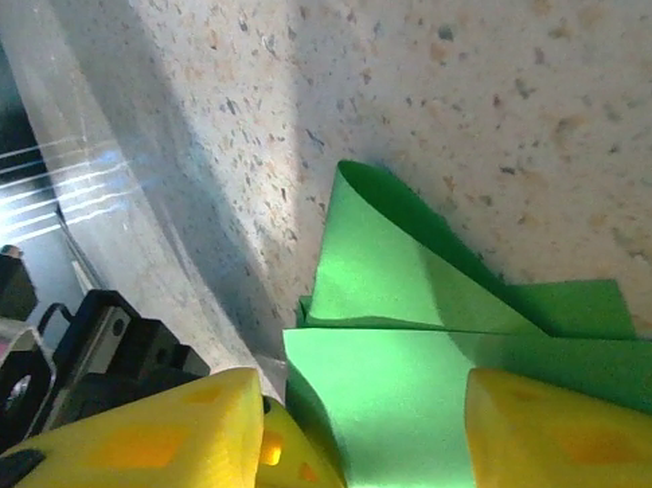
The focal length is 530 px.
(1) With a tolerance of 5cm, is the gripper pointed at the green paper at pixel (386, 389)? Format: JSON
Solution: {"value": true}
(2) the depth at the green paper at pixel (386, 389) in cm? Format: JSON
Solution: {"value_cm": 12.2}
